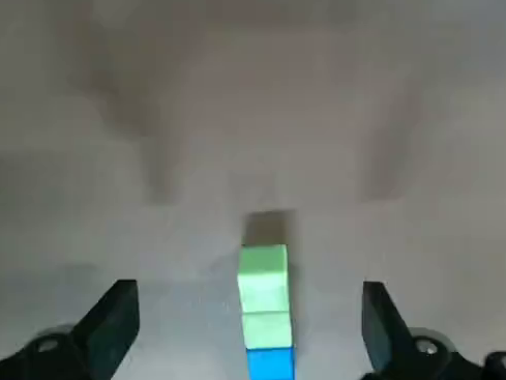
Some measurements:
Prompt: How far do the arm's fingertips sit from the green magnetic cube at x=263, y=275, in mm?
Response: 7 millimetres

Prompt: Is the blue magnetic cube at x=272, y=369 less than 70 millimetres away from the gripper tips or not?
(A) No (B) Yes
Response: B

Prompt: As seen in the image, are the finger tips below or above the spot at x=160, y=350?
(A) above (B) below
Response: A

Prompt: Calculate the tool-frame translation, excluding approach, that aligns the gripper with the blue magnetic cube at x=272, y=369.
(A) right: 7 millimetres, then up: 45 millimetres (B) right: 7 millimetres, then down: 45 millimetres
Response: B

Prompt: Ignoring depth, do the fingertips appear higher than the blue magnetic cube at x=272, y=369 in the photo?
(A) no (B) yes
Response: B

